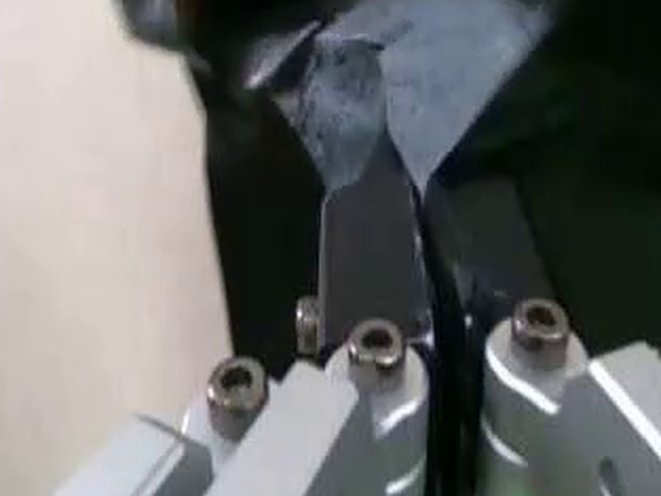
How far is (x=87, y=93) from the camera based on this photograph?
0.435 m

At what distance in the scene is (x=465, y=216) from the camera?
0.373ft

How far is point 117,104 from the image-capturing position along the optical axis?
42.5 cm

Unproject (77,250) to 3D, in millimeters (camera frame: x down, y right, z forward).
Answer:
(0, -178, 484)

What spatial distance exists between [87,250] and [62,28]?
0.117 metres

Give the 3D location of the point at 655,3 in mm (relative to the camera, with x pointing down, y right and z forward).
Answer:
(-52, 92, 189)

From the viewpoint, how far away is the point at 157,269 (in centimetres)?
45.2

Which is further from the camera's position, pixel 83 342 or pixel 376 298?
pixel 83 342

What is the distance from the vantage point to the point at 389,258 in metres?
0.106

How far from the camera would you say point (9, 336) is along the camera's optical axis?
0.553 metres

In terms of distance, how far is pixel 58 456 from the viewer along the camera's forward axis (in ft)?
1.861

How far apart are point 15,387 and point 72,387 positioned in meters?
0.070

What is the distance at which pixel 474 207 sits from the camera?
115 millimetres

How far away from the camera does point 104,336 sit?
1.631 feet

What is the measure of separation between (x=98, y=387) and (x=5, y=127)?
0.512 ft

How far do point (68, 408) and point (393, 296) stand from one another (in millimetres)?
499

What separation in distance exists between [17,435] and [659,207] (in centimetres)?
54.2

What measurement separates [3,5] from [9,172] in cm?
9.4

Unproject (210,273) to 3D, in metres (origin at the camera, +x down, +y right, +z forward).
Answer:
(0.011, -0.075, 0.431)
